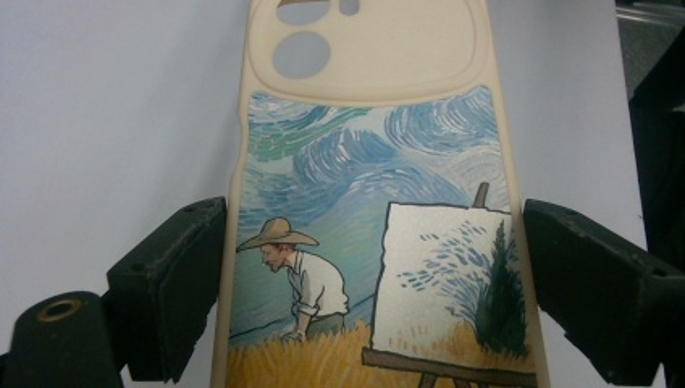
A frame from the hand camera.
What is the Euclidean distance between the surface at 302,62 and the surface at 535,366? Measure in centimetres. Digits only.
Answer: 9.4
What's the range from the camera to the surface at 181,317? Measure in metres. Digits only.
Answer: 0.068
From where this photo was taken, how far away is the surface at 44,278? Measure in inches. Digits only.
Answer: 7.7
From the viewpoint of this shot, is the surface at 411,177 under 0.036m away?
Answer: nope
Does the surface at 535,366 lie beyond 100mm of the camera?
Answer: nope
